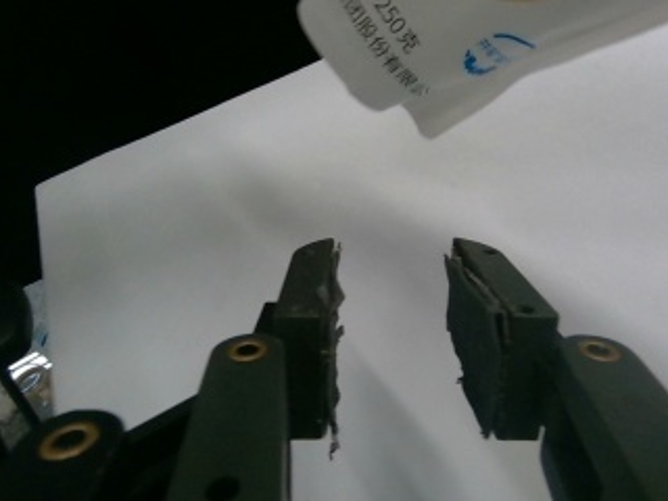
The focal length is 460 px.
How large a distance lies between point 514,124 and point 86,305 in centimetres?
24.7

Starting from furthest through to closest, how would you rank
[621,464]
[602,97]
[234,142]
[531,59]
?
[234,142] > [602,97] > [531,59] > [621,464]

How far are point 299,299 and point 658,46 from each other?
31.6cm

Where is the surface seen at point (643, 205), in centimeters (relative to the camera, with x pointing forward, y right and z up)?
(18.7, 13.3, 1.9)

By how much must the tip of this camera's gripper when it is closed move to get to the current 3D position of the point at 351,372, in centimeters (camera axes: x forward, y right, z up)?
(5.4, -0.7, -3.8)

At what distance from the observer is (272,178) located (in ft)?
0.89

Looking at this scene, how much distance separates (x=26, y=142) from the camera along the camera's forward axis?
817 millimetres

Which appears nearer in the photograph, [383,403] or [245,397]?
[245,397]

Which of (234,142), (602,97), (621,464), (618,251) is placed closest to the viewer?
(621,464)

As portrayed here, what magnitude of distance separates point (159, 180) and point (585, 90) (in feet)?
0.89

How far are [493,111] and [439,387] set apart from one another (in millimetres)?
181

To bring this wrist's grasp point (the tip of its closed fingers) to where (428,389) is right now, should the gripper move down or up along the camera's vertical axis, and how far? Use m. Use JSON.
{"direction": "down", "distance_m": 0.041}

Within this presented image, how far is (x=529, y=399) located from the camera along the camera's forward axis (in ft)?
0.24

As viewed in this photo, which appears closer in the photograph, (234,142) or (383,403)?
(383,403)

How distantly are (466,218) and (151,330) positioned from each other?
152 millimetres

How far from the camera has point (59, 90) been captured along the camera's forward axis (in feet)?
2.58

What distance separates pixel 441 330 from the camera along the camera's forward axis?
0.17 metres

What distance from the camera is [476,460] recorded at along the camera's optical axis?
0.439 feet

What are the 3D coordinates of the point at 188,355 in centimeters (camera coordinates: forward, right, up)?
(19.2, -6.0, -4.4)

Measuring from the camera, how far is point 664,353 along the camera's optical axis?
142 millimetres

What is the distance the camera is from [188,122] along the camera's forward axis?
0.36 metres

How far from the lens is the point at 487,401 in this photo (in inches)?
3.03

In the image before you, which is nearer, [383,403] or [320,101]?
[383,403]

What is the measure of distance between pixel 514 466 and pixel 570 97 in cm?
21.6

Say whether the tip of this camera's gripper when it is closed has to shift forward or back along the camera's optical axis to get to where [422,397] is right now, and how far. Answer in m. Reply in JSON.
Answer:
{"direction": "forward", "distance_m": 0.040}

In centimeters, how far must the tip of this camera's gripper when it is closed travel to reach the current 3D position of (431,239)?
9.8

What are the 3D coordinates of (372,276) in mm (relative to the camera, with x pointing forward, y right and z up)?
(197, 17, -11)
